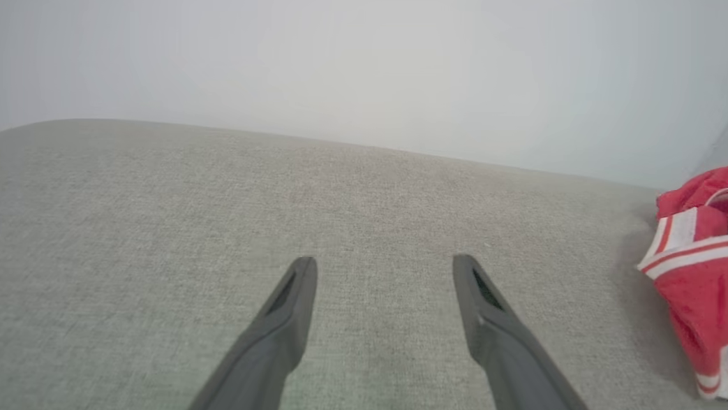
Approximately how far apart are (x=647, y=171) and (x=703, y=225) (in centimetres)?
48.9

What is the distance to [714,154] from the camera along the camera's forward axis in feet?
1.853

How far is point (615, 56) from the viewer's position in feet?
1.543

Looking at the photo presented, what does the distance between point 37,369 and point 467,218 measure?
24.4 centimetres

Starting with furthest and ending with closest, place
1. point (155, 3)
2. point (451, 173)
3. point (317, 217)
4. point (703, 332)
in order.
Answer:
point (155, 3)
point (451, 173)
point (317, 217)
point (703, 332)

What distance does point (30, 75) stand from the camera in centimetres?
48.2

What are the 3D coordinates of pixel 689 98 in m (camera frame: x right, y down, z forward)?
(0.533, -0.175, 0.508)

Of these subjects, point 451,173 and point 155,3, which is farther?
point 155,3

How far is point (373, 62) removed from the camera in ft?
1.553

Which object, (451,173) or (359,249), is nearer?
(359,249)

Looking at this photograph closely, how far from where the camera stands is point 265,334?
73mm

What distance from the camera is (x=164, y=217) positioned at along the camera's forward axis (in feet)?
0.743

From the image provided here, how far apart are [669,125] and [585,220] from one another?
1.487 feet

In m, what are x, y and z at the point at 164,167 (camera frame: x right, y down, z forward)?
(-0.158, -0.030, 0.281)

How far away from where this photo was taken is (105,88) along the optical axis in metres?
0.492

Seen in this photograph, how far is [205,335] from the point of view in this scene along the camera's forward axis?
15.9 centimetres

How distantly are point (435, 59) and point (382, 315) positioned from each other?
15.92 inches

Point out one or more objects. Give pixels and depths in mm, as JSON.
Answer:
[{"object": "garment", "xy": [727, 281], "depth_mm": 160}, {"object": "pale wall", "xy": [364, 51], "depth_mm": 465}]
